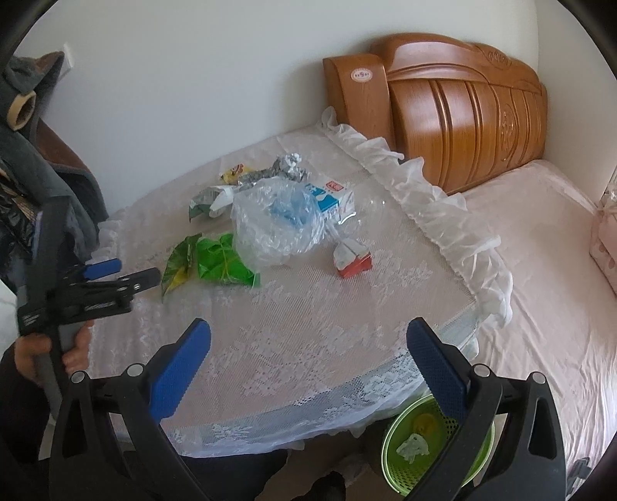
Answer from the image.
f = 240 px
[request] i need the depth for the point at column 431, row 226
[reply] 0.299 m
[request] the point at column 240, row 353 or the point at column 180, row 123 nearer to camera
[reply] the point at column 240, row 353
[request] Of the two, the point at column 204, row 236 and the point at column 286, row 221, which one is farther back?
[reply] the point at column 204, row 236
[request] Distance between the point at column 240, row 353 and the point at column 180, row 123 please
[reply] 0.555 m
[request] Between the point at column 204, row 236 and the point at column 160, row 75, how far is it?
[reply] 0.430 m
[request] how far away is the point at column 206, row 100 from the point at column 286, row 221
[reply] 0.455 m
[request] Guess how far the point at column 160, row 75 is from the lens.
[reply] 0.361 m
